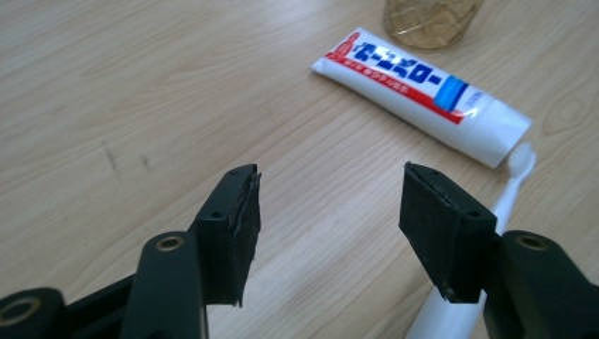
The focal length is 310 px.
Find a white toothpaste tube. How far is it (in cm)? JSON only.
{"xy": [479, 126], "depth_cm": 18.9}
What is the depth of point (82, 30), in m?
0.293
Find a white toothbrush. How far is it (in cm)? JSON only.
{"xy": [445, 319], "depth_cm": 15.9}
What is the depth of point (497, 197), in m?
0.200
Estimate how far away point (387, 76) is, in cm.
21.5
